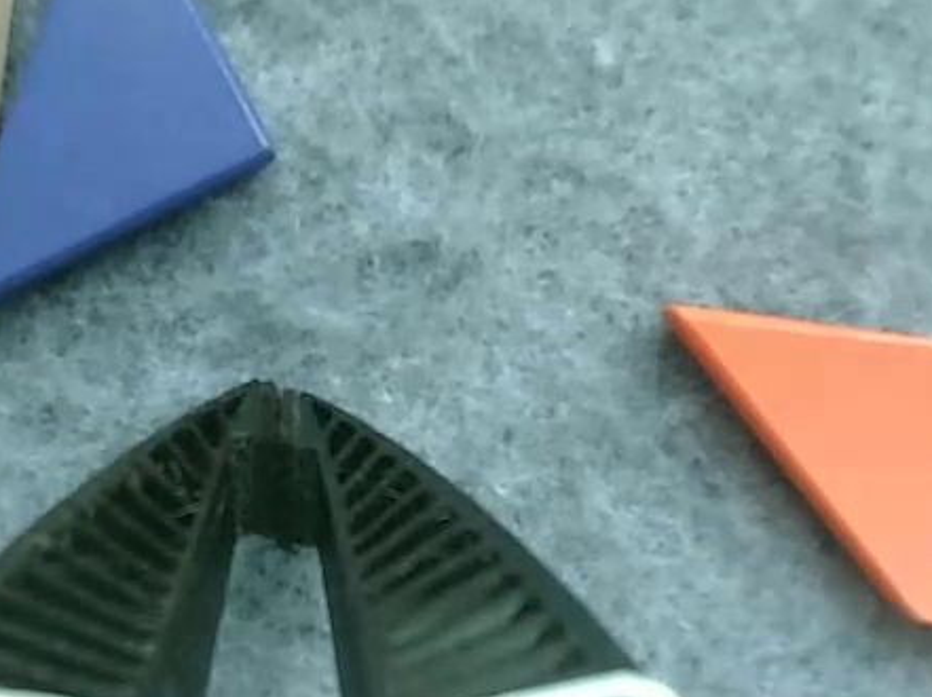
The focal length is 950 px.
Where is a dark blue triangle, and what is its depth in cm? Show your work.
Location: (110, 104)
Opposite edges: (20, 83), (256, 170)
Apparent span = √((256 - 20)² + (170 - 83)²) = 252 px
Physical span ≈ 3.3 cm
Depth = focal length · physical span / apparent span = 950 · 3.3 / 252 = 12.4 cm
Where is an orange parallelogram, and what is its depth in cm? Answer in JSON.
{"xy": [867, 444], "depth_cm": 12.1}
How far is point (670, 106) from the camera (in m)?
0.134
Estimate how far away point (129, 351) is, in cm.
12.9
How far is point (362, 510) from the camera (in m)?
0.100
